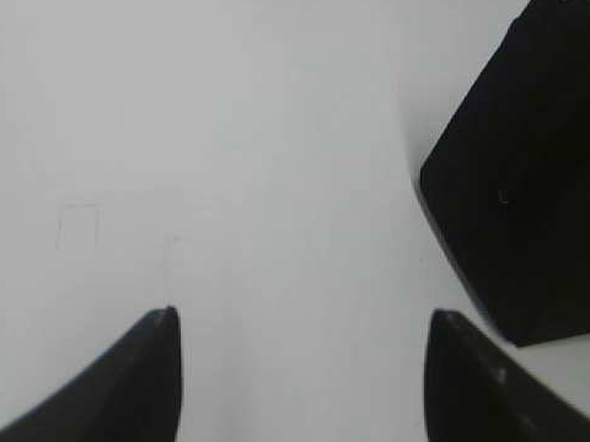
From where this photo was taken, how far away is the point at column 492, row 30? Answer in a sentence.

It's 66.2 cm away.

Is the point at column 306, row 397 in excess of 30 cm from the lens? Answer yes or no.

yes

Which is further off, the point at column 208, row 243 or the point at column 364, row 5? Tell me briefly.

Farther: the point at column 364, row 5

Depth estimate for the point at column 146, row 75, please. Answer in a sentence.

It's 55.1 cm away.

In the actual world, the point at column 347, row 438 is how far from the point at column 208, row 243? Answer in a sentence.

I get 16.2 cm.

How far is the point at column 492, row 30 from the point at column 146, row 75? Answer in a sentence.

It comes to 37.9 cm.

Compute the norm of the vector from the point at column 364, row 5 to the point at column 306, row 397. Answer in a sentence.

That's roughly 46.9 cm.

